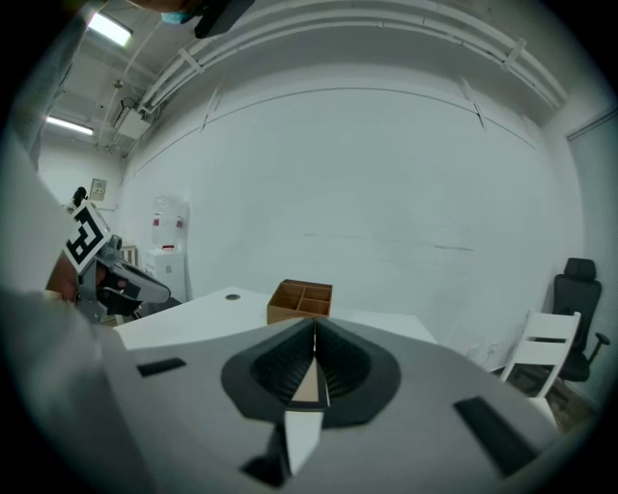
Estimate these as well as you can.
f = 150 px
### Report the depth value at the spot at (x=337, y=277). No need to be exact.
The distance between the lens and the spot at (x=337, y=277) is 757 mm.

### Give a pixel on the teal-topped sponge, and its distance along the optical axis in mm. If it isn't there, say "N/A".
N/A

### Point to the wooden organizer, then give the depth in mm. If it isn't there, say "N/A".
(x=301, y=301), 444 mm

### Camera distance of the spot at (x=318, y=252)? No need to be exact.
The distance between the lens and the spot at (x=318, y=252) is 774 mm.

